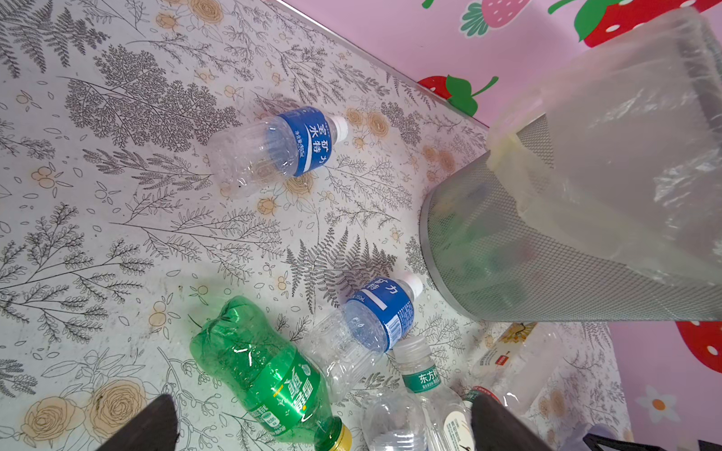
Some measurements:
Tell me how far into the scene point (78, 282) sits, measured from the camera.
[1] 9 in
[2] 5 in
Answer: [1]
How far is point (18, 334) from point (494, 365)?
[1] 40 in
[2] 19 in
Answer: [2]
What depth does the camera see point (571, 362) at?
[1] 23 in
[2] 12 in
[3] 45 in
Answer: [1]
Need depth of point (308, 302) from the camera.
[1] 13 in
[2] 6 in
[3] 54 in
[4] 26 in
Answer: [1]
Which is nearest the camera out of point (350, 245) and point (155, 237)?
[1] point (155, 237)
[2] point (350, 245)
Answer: [1]
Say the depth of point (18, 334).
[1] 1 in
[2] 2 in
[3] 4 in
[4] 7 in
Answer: [4]
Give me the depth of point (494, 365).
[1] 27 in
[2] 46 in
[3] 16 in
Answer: [3]
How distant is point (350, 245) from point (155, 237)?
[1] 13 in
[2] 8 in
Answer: [2]
